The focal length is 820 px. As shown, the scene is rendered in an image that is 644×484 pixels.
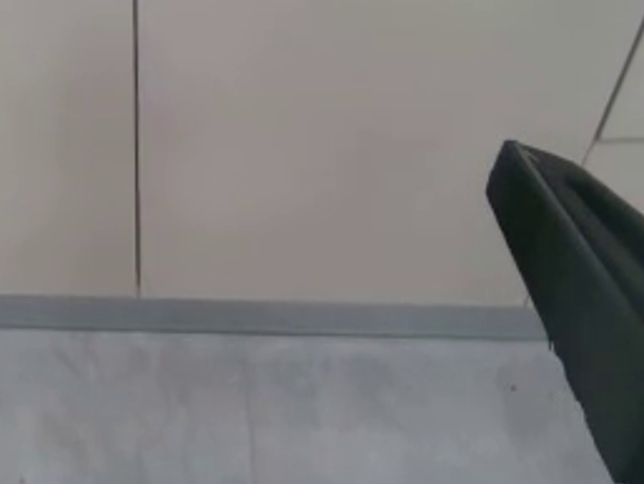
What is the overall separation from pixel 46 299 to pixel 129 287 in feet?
0.430

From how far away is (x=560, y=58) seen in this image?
76.6 centimetres

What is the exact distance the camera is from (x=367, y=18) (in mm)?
708

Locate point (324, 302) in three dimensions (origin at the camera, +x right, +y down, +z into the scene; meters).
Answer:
(-0.003, 0.069, 0.953)

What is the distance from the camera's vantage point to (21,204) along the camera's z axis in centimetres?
79.2

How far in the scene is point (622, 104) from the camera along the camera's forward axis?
81.4cm

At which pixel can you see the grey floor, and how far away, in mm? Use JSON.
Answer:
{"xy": [161, 427], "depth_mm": 920}

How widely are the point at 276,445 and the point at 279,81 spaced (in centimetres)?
41.8

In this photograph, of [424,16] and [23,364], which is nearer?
[424,16]

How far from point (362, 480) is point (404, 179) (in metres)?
0.331

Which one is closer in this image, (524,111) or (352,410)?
(524,111)

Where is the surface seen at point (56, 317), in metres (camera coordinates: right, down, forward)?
(-0.330, 0.096, 0.976)

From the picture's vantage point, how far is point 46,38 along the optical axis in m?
0.671

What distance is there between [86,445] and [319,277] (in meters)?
0.321

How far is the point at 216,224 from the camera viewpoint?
850 mm

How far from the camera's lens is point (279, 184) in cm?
82.3

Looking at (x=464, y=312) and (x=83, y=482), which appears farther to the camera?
(x=464, y=312)

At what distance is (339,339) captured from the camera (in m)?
1.056
